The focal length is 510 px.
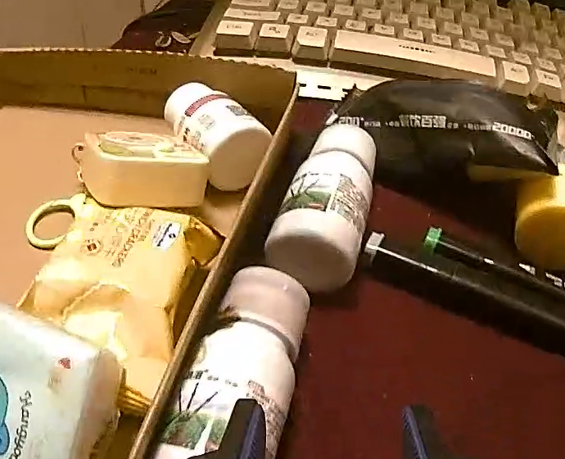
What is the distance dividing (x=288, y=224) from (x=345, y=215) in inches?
0.85

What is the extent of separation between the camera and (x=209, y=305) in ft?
0.510

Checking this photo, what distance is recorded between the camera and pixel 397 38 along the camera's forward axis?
306 millimetres

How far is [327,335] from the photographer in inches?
7.22

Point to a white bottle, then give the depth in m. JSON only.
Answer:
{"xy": [246, 369], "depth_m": 0.137}

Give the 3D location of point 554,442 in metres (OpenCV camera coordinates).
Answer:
(0.098, 0.075, 0.151)

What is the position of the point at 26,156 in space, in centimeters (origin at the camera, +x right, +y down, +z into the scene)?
(-14.1, -4.3, 25.3)

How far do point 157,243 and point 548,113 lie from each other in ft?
0.606

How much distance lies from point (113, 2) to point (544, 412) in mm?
1671

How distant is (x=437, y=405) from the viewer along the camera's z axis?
16.3 centimetres

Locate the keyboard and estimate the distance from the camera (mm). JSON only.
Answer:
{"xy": [418, 16], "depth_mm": 330}

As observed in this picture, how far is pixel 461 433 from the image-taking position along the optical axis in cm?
15.6

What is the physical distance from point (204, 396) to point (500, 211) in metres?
0.170

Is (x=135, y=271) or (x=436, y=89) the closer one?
(x=135, y=271)

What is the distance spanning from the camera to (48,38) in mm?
1210

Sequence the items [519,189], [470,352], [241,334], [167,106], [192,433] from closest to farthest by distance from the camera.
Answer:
[192,433], [241,334], [470,352], [519,189], [167,106]

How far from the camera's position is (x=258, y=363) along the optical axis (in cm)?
14.0

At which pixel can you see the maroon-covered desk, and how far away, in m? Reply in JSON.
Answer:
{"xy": [500, 418], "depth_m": 0.159}

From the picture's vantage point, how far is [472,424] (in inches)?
6.21

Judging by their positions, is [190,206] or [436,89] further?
[436,89]
